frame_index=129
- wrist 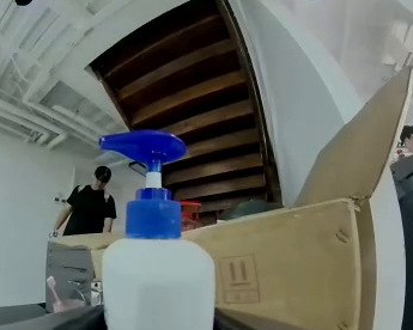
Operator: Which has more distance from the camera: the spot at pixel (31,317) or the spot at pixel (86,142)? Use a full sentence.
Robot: Of the spot at pixel (86,142) and the spot at pixel (31,317), the more distant from the viewpoint is the spot at pixel (86,142).
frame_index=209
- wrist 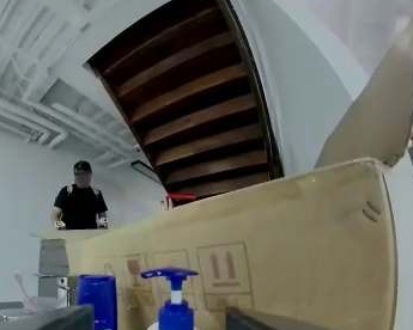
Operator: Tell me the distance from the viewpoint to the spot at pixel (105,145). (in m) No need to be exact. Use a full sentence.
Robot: The spot at pixel (105,145) lies at roughly 2.6 m from the camera.
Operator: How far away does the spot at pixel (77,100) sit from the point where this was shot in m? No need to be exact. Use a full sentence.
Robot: The depth at the spot at pixel (77,100) is 1.9 m.
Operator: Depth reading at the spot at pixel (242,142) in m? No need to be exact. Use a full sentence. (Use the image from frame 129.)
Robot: The distance from the camera to the spot at pixel (242,142) is 1.9 m.
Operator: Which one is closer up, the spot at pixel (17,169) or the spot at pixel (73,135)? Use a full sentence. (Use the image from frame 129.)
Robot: Between the spot at pixel (17,169) and the spot at pixel (73,135), the lens is nearest to the spot at pixel (17,169).
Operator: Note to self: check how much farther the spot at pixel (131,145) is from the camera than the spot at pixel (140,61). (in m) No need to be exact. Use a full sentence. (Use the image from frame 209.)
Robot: Subtracting the depth of the spot at pixel (140,61) from that of the spot at pixel (131,145) gives 1.1 m.
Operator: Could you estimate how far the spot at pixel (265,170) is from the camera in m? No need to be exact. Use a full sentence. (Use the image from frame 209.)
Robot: The range from the camera to the spot at pixel (265,170) is 2.2 m.
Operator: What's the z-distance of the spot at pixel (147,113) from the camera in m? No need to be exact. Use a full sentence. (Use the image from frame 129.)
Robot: The estimated depth of the spot at pixel (147,113) from the camera is 1.9 m.
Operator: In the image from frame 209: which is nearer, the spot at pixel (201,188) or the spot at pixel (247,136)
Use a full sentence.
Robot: Between the spot at pixel (201,188) and the spot at pixel (247,136), the one more in the foreground is the spot at pixel (247,136).
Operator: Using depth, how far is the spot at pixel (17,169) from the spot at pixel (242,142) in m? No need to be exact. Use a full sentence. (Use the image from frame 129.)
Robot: The distance of the spot at pixel (17,169) from the spot at pixel (242,142) is about 2.7 m.
